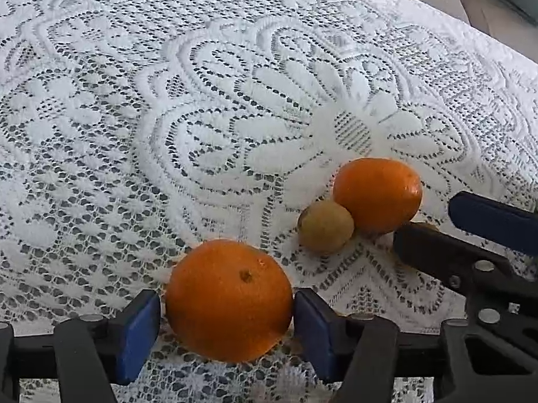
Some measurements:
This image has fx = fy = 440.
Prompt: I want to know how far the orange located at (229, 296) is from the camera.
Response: That's 13.6 cm.

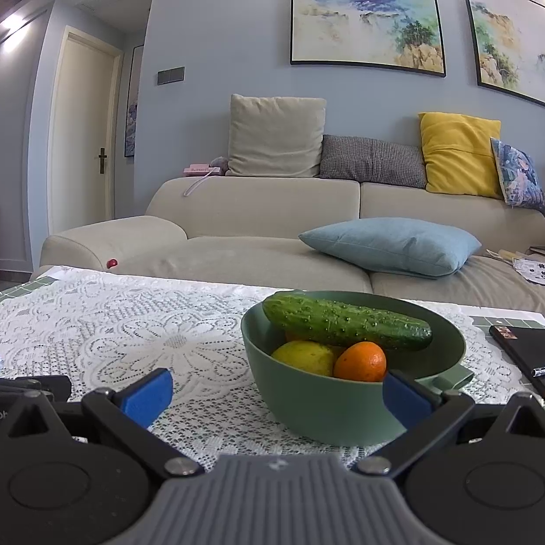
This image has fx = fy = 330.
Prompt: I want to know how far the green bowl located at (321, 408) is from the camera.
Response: That's 20.6 cm.

